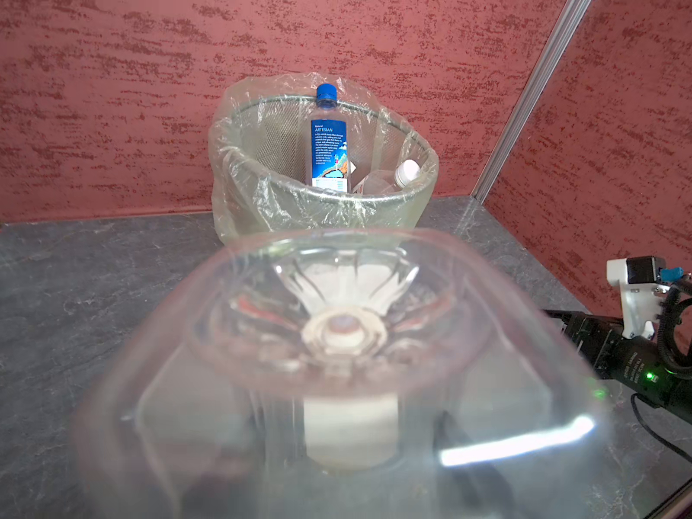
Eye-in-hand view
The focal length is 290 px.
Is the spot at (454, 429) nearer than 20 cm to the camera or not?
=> Yep
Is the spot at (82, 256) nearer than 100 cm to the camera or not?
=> Yep
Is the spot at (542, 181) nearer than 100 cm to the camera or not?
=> Yep
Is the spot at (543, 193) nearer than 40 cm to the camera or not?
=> Nope
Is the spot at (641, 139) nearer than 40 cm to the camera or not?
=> Nope
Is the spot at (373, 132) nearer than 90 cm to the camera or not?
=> Yep
